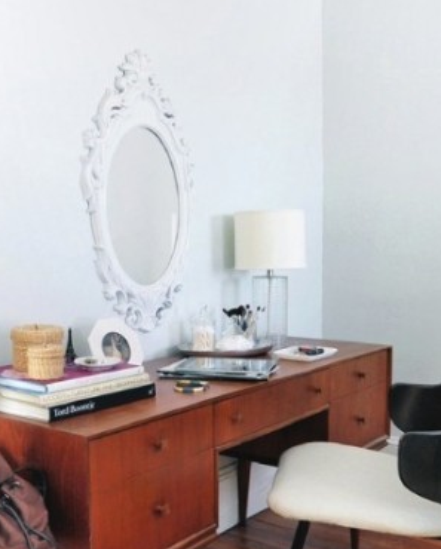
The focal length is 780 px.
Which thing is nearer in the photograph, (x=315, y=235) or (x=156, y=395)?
(x=156, y=395)

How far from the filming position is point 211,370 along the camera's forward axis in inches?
81.8

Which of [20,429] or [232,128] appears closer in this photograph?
[20,429]

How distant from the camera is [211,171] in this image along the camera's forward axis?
268 cm

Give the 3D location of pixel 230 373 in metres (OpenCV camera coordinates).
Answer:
(0.03, 0.26, 2.05)

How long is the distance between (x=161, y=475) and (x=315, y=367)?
2.36ft

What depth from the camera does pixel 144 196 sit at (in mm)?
2379

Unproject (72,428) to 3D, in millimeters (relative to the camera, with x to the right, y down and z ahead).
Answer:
(-300, 311, 1543)

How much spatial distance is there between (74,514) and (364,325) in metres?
1.96

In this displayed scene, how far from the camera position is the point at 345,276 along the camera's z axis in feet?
10.7

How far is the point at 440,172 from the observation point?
10.0 feet

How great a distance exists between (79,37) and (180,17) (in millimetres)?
483

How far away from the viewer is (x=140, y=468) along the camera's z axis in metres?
1.61

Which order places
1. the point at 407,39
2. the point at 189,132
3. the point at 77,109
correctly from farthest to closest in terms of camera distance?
the point at 407,39, the point at 189,132, the point at 77,109

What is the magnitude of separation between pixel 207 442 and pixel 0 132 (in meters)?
0.91

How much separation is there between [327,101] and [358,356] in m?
1.28

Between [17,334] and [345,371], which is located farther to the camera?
[345,371]

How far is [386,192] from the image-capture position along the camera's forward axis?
3172mm

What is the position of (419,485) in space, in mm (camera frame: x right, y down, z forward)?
(439, 468, 1732)

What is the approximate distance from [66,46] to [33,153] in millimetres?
316

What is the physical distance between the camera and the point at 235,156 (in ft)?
9.19

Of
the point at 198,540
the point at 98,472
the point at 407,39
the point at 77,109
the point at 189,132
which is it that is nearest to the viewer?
the point at 98,472

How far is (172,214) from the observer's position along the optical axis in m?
2.50
